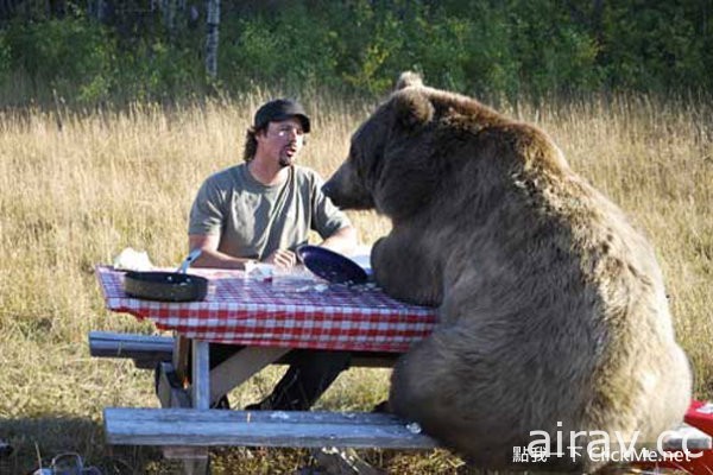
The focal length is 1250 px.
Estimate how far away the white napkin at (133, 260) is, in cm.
512.9
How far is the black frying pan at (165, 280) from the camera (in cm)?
423.0
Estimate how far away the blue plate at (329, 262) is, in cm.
506.2
